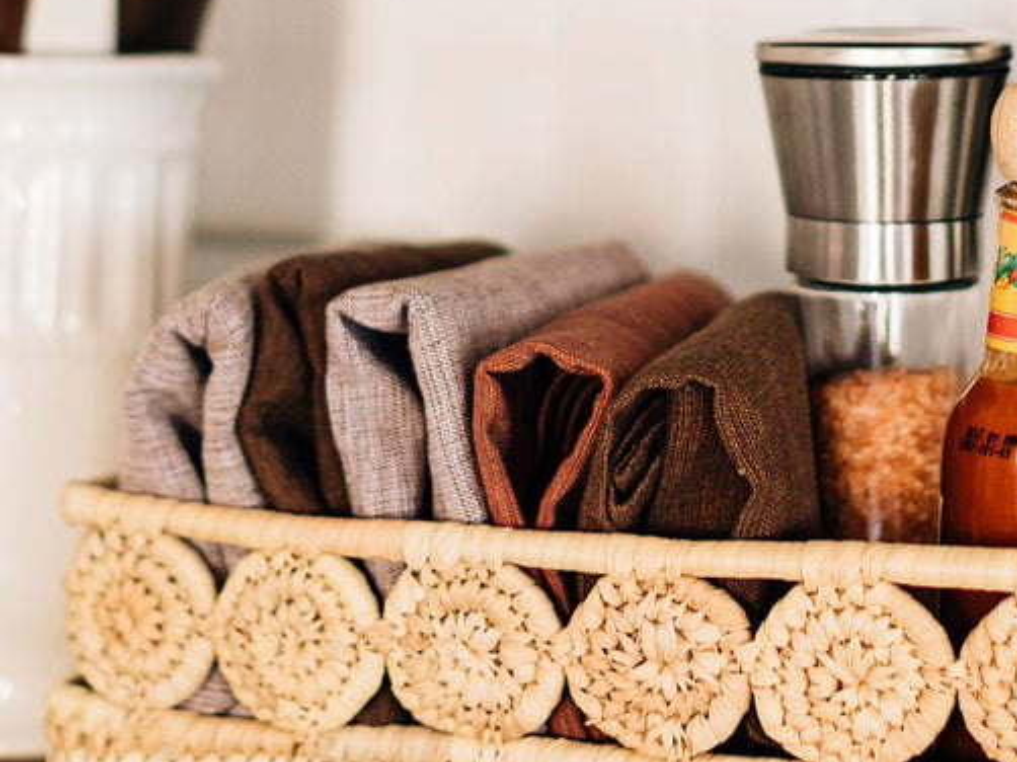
How wide should I open the fingers to get around the folded kitchen towel at (207, 410)? Measure in inches.
Approx. 4.6 inches

